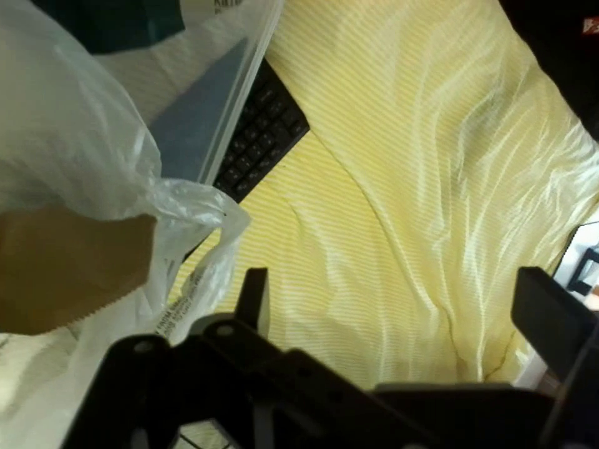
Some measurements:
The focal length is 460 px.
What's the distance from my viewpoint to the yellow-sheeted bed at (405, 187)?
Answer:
approx. 69.4 cm
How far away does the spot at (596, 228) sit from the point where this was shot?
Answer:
approx. 113.3 cm
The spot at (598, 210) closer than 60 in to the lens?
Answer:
yes
